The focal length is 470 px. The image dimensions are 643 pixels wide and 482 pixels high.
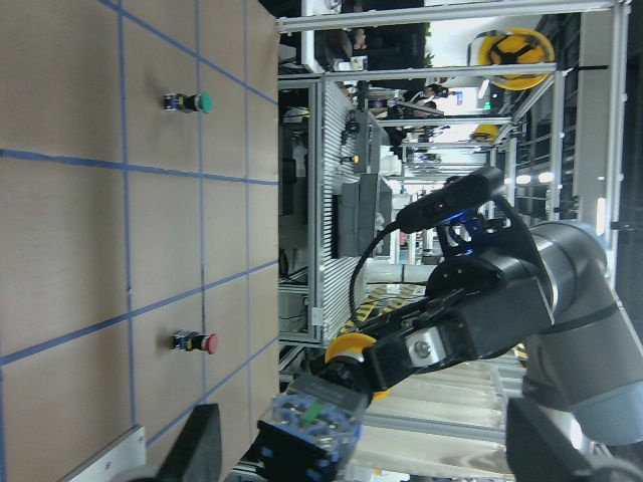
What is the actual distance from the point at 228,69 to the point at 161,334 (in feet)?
2.031

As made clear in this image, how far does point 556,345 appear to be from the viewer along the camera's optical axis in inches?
16.07

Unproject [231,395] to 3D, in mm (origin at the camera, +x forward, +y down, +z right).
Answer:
(1171, 383, -233)

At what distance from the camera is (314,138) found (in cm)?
201.5

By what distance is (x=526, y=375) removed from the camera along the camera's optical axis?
1.749ft

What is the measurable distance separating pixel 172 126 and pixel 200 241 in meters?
0.247

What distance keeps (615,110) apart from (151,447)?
1372 mm

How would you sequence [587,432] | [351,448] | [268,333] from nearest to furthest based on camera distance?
[351,448] < [587,432] < [268,333]

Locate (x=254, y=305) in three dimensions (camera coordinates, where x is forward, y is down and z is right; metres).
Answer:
(1.285, 0.174, -0.192)

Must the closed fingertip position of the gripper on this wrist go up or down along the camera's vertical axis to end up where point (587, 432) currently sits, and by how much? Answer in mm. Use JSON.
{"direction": "down", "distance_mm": 109}

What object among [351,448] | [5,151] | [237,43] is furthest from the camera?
[237,43]

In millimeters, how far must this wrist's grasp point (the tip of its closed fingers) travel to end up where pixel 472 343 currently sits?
151

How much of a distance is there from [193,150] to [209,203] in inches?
4.99

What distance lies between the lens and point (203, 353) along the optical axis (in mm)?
1013

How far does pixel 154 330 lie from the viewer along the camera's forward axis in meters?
0.833

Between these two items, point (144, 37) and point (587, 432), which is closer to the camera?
point (587, 432)

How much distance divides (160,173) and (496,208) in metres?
0.644

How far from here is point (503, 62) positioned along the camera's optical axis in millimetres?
1877

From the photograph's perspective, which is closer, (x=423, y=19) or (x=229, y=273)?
(x=229, y=273)

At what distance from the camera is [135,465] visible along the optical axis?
0.777m

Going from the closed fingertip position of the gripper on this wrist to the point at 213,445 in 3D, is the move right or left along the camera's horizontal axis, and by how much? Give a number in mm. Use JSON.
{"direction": "left", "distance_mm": 45}

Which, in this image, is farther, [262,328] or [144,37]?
[262,328]

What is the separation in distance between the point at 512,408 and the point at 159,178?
2.604ft

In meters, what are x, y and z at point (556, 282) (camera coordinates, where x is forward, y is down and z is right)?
(0.368, 0.031, 0.183)

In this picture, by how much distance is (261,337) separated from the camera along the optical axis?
1.354m

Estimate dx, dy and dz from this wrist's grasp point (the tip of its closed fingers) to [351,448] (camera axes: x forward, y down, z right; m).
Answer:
(0.095, 0.055, 0.002)

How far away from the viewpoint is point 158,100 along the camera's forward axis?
819 millimetres
